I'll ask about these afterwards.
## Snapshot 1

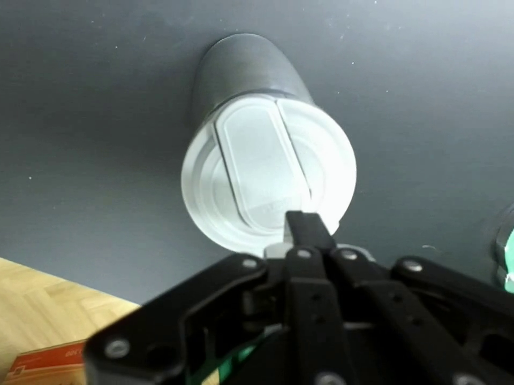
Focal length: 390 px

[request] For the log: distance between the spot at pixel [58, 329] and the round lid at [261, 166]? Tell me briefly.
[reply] About 1.642m.
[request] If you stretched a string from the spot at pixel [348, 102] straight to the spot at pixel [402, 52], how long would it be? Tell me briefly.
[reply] roughly 0.070m
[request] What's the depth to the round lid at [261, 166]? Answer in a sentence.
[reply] Its depth is about 0.187m.
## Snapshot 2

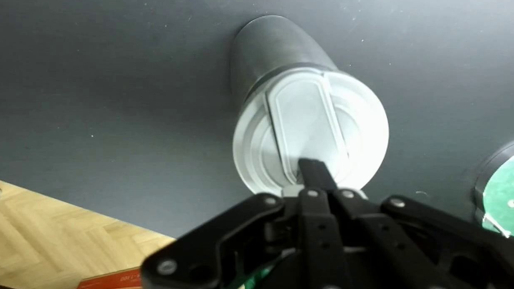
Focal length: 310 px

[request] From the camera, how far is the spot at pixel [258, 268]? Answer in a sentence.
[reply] The spot at pixel [258, 268] sits about 0.115m away.
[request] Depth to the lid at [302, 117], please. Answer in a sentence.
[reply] That's 0.179m.
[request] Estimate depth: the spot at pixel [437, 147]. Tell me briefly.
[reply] 0.453m from the camera.
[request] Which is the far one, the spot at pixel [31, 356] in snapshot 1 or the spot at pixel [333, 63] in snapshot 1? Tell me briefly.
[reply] Probably the spot at pixel [31, 356] in snapshot 1.
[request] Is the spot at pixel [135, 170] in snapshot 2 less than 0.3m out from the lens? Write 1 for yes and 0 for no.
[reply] 0
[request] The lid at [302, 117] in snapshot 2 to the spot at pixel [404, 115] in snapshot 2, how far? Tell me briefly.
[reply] Around 0.308m.
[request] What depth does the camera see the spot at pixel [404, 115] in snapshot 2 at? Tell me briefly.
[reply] Somewhere near 0.427m.
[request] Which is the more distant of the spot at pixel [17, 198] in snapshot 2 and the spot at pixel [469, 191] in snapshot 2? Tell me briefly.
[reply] Farther: the spot at pixel [17, 198] in snapshot 2
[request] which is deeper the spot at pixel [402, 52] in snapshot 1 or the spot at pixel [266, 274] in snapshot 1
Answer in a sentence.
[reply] I'd go with the spot at pixel [402, 52] in snapshot 1.
